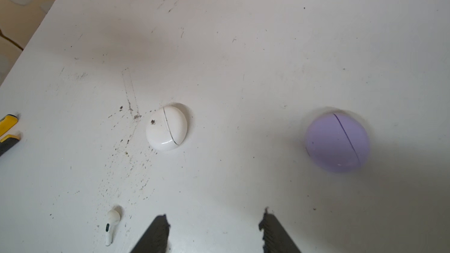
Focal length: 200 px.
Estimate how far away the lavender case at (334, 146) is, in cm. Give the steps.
Physical size ≈ 4.9 cm
Opposite edges: (319, 166), (356, 120)
Apparent size = √((356 − 319)² + (166 − 120)²) = 59 px
Depth = focal length × physical size / apparent size = 200 × 4.9 / 59 = 16.6 cm
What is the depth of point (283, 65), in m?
0.23
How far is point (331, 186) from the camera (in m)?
0.18
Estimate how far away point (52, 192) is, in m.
0.27
